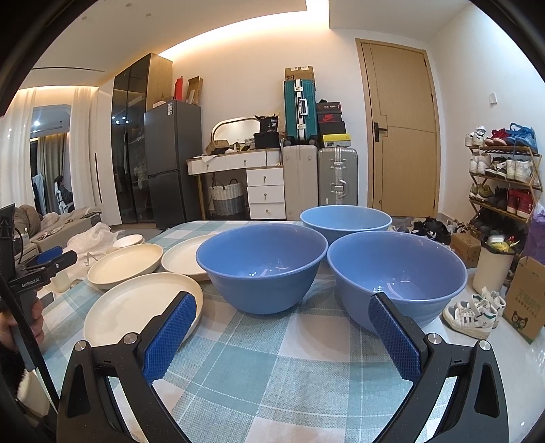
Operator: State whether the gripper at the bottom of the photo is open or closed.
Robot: It is open.
Operator: How far is pixel <441, 288> to the back bowl at <345, 219>, in m? Number only.
Robot: 0.31
Operator: Is the distance from the camera to pixel <192, 351> smaller than the distance from the camera to the back bowl at <345, 219>? Reply YES or NO.
Robot: YES
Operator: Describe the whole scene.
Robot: A table with a checked cloth holds several blue bowls and some cream-coloured plates or shallow dishes, with gripper fingers in the foreground. Behind it is a room with suitcases, a white desk with drawers, a tall dark fridge and a wooden door. Shoes fill a rack on the right, and part of another gripper-like device and a hand show at the left edge.
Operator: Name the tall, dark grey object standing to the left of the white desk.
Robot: It is a refrigerator.
